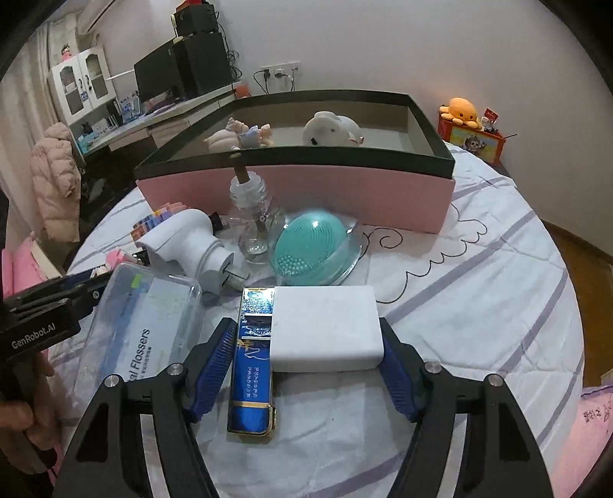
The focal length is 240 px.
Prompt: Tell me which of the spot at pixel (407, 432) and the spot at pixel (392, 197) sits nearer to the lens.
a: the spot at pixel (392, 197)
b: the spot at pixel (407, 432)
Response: b: the spot at pixel (407, 432)

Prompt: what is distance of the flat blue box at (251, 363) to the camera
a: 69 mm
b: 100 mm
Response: b: 100 mm

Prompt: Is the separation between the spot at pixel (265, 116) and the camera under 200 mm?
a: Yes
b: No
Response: b: No

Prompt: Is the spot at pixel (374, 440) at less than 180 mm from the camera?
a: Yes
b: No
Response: a: Yes

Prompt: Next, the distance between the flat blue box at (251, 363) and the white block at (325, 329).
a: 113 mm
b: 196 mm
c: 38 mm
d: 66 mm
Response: c: 38 mm

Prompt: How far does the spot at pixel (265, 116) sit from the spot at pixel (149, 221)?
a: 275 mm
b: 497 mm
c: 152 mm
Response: a: 275 mm

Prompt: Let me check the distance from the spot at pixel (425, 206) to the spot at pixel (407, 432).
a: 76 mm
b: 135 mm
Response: b: 135 mm

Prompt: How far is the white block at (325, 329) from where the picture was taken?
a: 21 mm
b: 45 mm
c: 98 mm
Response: c: 98 mm

